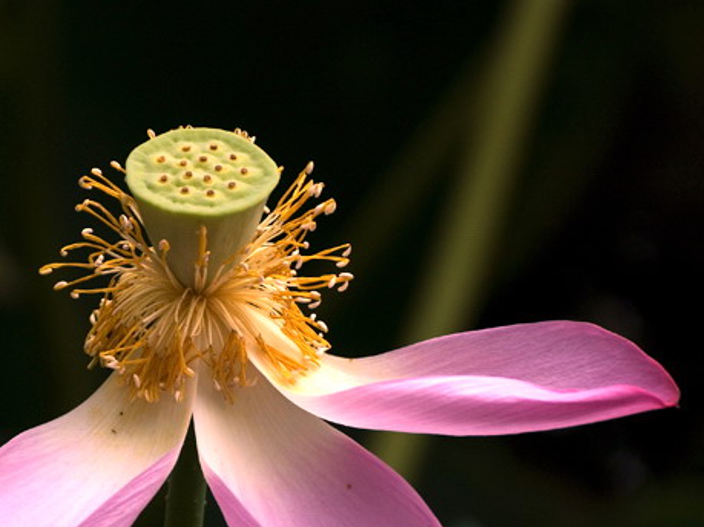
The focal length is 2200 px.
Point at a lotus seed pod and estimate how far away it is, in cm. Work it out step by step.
Location: (200, 193)
Opposite edges: (149, 235), (256, 146)
Apparent span = √((256 − 149)² + (235 − 146)²) = 139 px
Real span ≈ 3.0 cm
Distance = focal length × real span ÷ apparent span = 2200 × 3.0 ÷ 139 = 47.5 cm
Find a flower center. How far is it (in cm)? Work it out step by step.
Location: (203, 288)
Opposite edges: (55, 288), (350, 279)
Apparent span = √((350 − 55)² + (288 − 279)²) = 295 px
Real span ≈ 6.7 cm
Distance = focal length × real span ÷ apparent span = 2200 × 6.7 ÷ 295 = 50.0 cm
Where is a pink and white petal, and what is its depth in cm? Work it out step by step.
Location: (488, 383)
Opposite edges: (279, 389), (666, 374)
Apparent span = √((666 − 279)² + (389 − 374)²) = 387 px
Real span ≈ 7.9 cm
Distance = focal length × real span ÷ apparent span = 2200 × 7.9 ÷ 387 = 44.9 cm
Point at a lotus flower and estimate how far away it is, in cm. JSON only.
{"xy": [249, 429], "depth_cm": 47.3}
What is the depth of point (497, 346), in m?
0.463
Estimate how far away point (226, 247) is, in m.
0.491
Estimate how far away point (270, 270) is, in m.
0.509
